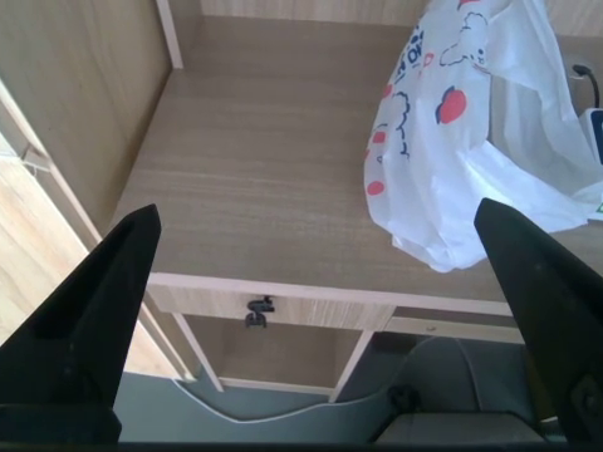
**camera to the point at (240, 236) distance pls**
Estimated at 440 millimeters.

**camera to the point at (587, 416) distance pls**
Estimated at 87 millimeters.

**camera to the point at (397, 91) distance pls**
Estimated at 427 millimeters.

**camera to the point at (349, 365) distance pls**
Estimated at 749 millimeters.

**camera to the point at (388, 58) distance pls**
Estimated at 642 millimeters.

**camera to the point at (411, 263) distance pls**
Estimated at 433 millimeters.

